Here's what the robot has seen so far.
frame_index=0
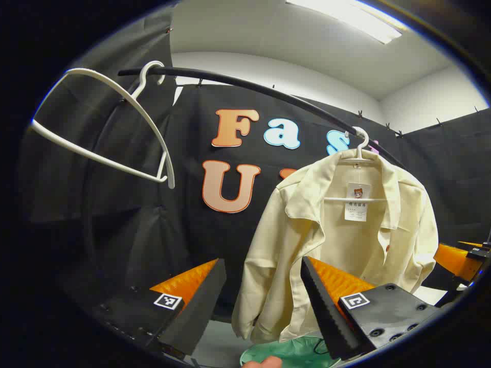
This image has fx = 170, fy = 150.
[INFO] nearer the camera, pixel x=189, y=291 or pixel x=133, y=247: pixel x=189, y=291
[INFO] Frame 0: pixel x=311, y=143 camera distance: 95.5 centimetres
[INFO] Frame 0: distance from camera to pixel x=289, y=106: 100.6 centimetres
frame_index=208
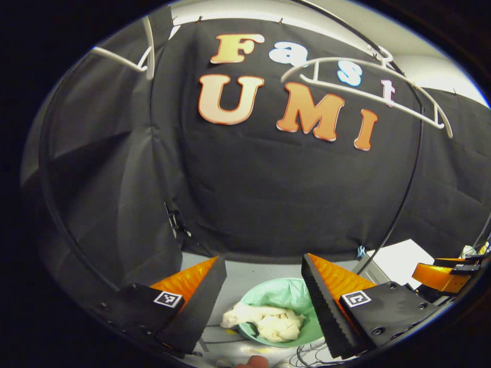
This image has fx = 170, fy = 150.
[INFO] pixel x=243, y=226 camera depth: 100.2 centimetres
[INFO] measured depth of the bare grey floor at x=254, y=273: 95.6 centimetres
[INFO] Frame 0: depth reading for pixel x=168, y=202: 91.9 centimetres
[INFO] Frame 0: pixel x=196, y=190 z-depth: 94.7 centimetres
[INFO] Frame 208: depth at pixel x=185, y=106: 77.7 centimetres
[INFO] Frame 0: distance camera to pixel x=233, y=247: 88.5 centimetres
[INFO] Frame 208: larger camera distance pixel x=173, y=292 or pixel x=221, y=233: pixel x=221, y=233
